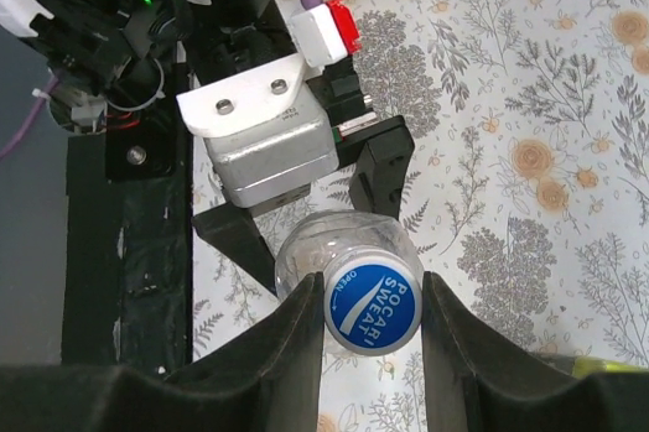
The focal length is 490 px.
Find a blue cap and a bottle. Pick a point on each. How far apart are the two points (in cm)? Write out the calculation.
Blue cap: pixel (372, 297), depth ≈ 13.7 cm
Bottle: pixel (361, 275), depth ≈ 13.7 cm
Offset across the image ≈ 0.7 cm
Depth offset = 13.7 − 13.7 = 0.0 cm
Straight-line distance = √(offset across the image² + depth offset²) = √(0.7² + 0.0²) = 0.7 cm
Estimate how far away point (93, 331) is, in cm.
45.5
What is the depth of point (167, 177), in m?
0.491
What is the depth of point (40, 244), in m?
0.479
